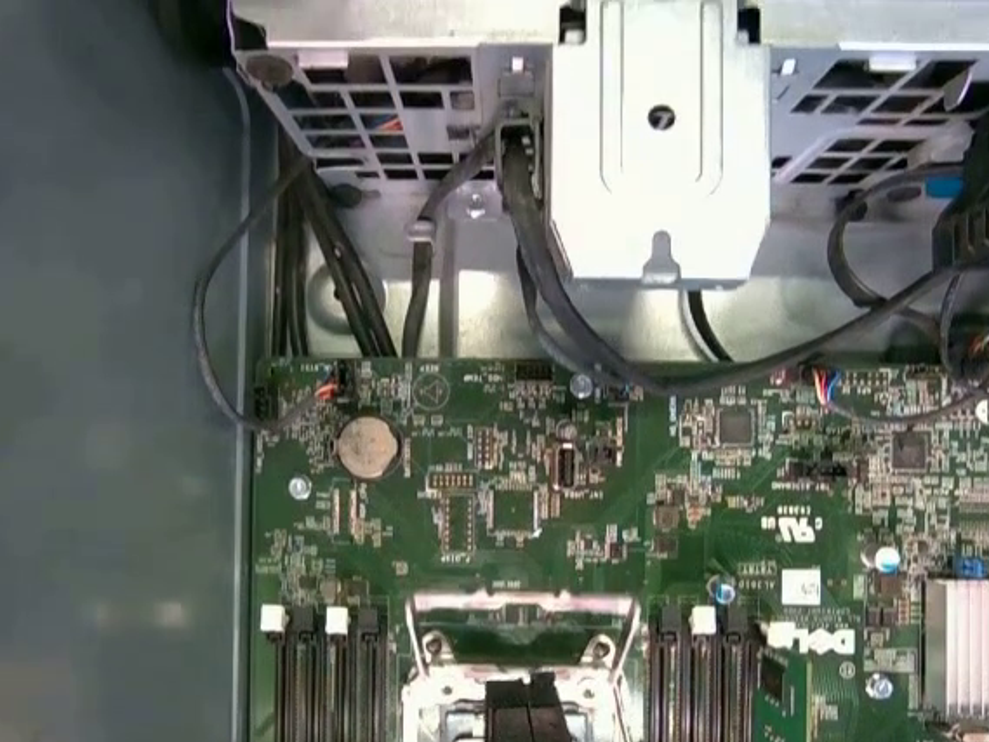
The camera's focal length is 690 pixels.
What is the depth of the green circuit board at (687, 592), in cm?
23.1
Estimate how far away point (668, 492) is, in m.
0.230
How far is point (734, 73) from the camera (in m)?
0.150
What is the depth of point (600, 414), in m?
0.231
